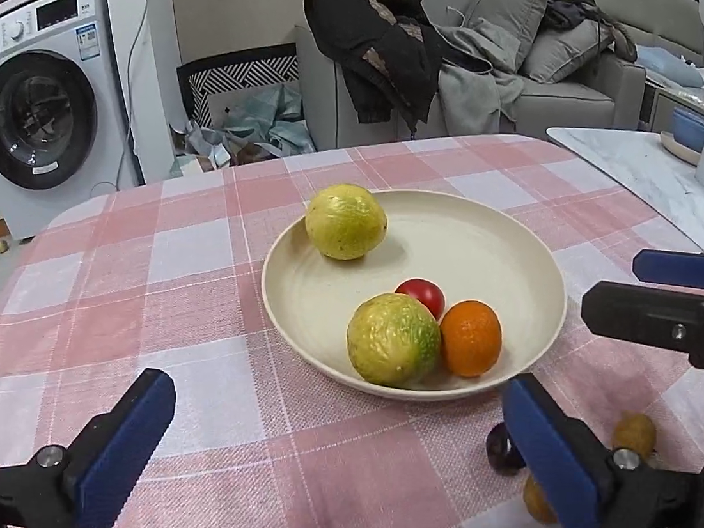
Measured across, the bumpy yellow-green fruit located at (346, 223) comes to 5cm.
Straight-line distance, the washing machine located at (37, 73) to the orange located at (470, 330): 137cm.
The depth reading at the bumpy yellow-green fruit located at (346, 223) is 25cm.
